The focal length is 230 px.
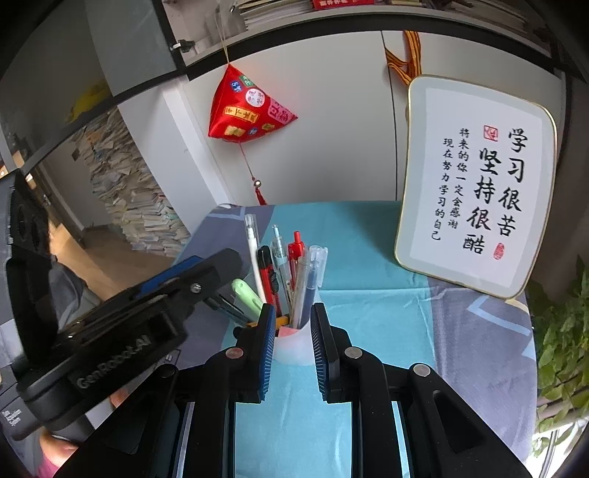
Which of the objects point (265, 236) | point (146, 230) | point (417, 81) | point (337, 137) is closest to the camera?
point (417, 81)

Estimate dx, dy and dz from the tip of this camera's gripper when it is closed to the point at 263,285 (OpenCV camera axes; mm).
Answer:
(-26, -7, 66)

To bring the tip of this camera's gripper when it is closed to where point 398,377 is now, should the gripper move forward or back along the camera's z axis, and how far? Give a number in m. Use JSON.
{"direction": "back", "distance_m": 0.066}

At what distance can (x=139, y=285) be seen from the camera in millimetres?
128

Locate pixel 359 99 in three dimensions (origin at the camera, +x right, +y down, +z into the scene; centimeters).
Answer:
(14.6, -33.1, 39.9)

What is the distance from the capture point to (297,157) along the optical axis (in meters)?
0.559

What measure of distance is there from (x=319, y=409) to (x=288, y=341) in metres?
0.094

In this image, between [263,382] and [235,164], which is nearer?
[263,382]

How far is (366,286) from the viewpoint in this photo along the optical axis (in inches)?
10.50

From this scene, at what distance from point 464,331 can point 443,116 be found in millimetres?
237

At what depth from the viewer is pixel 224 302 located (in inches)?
6.19

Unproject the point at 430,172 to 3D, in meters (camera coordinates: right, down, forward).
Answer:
(0.151, -0.087, 0.205)

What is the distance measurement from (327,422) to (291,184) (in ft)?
1.911

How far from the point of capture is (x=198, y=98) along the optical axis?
471mm

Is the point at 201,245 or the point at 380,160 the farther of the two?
the point at 380,160

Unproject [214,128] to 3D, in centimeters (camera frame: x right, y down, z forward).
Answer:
(-14.8, -23.4, 36.8)

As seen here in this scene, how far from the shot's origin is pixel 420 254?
245 mm

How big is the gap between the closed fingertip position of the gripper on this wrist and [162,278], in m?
0.088

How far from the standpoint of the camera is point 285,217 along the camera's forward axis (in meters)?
0.399

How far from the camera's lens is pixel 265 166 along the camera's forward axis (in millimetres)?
603

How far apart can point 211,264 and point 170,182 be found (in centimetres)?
70.1

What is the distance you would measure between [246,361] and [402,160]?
56.0cm

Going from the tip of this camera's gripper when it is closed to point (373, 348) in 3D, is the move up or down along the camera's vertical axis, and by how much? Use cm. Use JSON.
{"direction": "down", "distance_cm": 6.6}

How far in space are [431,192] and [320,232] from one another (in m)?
0.182

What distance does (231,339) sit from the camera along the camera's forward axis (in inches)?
10.32

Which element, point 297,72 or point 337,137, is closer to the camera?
point 297,72

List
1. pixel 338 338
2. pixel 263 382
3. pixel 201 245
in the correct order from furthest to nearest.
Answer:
1. pixel 201 245
2. pixel 338 338
3. pixel 263 382
